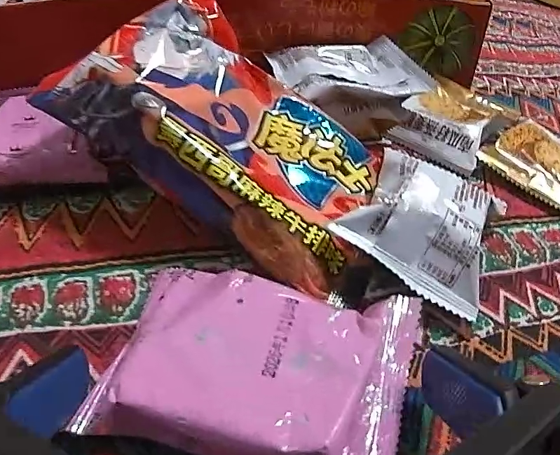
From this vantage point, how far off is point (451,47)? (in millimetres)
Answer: Approximately 314 mm.
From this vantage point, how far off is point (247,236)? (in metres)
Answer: Point (247,236) sits about 0.18 m away.
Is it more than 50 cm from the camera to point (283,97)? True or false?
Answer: false
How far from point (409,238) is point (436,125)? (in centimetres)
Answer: Straight line: 11 cm.
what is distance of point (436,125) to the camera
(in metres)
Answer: It's about 0.27 m away.
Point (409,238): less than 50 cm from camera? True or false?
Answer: true
